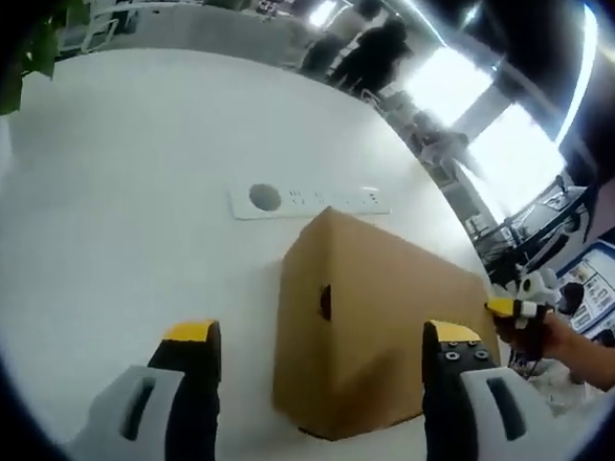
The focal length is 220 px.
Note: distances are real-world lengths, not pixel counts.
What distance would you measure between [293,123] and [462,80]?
5.011 m

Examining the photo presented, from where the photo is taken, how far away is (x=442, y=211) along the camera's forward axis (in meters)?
0.585

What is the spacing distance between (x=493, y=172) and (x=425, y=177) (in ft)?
13.120

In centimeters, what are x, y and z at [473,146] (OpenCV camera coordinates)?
(331.4, -170.3, 329.0)

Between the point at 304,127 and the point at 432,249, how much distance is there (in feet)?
1.216

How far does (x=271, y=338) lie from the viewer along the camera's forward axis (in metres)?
0.179

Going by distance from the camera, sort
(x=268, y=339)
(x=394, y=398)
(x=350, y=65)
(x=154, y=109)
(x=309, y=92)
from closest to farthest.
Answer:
(x=394, y=398) < (x=268, y=339) < (x=154, y=109) < (x=309, y=92) < (x=350, y=65)

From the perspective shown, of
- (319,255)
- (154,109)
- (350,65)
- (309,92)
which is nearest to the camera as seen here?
(319,255)

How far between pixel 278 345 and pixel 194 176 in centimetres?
20.2

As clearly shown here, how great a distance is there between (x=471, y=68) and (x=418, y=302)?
5.380 m

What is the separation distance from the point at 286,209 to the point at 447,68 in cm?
525.1

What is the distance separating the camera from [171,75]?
0.316m

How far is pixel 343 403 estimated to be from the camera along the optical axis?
0.086 meters

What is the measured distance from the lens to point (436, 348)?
0.076 metres

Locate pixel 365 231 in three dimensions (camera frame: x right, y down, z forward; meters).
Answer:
(0.045, 0.000, 0.170)

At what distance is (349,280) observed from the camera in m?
0.135

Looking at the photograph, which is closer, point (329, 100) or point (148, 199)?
point (148, 199)

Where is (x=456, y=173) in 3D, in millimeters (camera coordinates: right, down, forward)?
(1475, -569, 1788)

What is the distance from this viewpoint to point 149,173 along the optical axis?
199mm

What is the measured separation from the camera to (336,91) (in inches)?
29.09

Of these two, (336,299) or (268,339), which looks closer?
(336,299)

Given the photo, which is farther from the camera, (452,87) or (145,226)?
(452,87)

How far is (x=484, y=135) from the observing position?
9.966 ft
